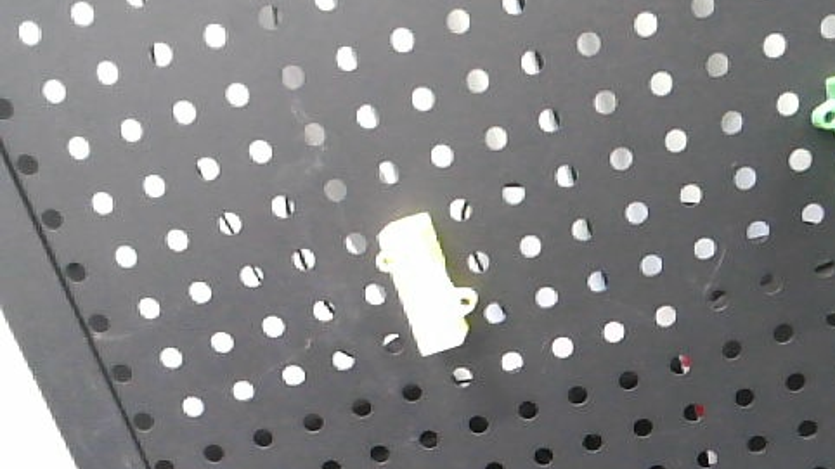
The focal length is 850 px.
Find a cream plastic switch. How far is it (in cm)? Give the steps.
Position in the image: (437, 305)
Endpoints: (397, 219), (459, 345)
Apparent size = √((459 − 397)² + (345 − 219)²) = 140 px
Actual size ≈ 3.8 cm
Distance = focal length × actual size ÷ apparent size = 850 × 3.8 ÷ 140 = 23.1 cm
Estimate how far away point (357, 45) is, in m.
0.229
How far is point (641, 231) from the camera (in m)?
0.243
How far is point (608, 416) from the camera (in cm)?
25.7
